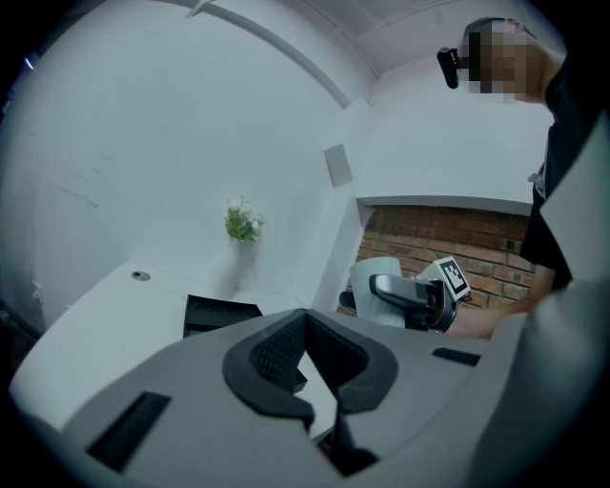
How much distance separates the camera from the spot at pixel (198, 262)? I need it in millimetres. Approximately 475 millimetres.
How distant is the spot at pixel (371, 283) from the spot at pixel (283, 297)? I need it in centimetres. Somewhere around 62.7 centimetres.
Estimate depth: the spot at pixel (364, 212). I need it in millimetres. Maybe 790 millimetres.
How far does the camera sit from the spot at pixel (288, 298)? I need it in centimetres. Depth: 71.7 centimetres.
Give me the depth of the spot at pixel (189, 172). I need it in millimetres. Roughly 405 millimetres.
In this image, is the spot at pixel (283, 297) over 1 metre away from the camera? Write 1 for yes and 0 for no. 0
